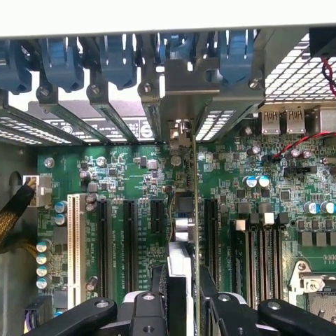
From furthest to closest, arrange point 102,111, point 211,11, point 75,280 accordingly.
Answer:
point 75,280 > point 102,111 > point 211,11

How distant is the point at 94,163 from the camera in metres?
0.216

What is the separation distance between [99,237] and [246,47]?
17.1cm

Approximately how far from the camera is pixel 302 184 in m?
0.214

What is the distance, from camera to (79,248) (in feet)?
0.663

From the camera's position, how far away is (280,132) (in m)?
0.201

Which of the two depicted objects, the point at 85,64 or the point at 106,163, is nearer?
the point at 85,64

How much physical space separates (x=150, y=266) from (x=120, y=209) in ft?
0.164

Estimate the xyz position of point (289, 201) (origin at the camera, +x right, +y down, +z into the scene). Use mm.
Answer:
(93, 26, 213)

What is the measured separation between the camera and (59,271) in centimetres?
21.0

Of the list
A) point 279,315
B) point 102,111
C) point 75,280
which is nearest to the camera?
point 279,315

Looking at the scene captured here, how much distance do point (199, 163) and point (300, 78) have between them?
0.311ft

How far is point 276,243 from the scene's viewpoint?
209mm

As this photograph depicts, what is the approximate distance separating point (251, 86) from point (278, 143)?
4.79 inches

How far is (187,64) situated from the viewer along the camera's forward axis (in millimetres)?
105

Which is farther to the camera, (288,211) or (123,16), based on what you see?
(288,211)

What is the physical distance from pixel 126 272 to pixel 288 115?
16.8 centimetres

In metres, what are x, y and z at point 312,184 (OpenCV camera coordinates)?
(0.110, 0.013, 0.214)

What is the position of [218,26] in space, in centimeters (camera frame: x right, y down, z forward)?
(1.2, -3.4, 6.6)

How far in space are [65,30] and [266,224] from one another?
178 mm

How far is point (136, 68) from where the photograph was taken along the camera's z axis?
10.1cm

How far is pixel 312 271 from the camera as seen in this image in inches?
8.25

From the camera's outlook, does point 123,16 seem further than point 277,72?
No
